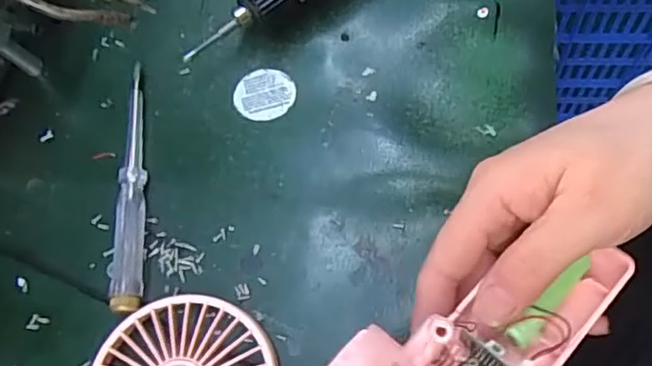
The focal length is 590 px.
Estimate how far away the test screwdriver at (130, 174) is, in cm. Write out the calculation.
Edge pixels: (134, 64), (127, 313)
True size parallel to the image plane ≈ 13.1 cm
Size in pixels = √((134 − 127)² + (313 − 64)²) = 249 px
Distance = focal length × true size / size in pixels = 590 × 13.1 / 249 = 31.0 cm
